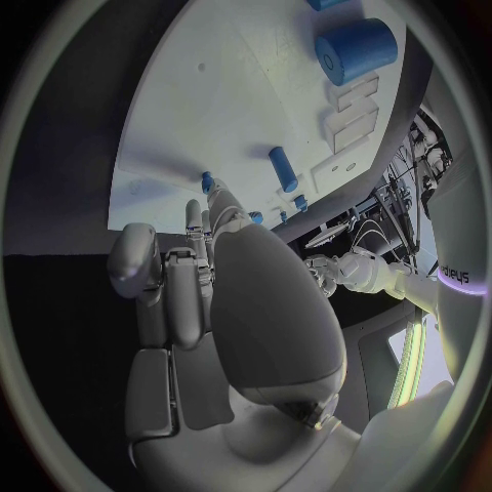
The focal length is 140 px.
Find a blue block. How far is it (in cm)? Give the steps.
Location: (286, 174)
Opposite edges: (274, 148), (292, 190)
Apparent size = sqrt((292 - 274)**2 + (190 - 148)**2) = 46 px
True size ~ 3.9 cm
Depth = focal length * true size / apparent size = 140 * 3.9 / 46 = 11.9 cm
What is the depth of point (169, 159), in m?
0.101
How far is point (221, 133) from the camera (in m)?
0.101
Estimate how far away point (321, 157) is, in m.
0.170
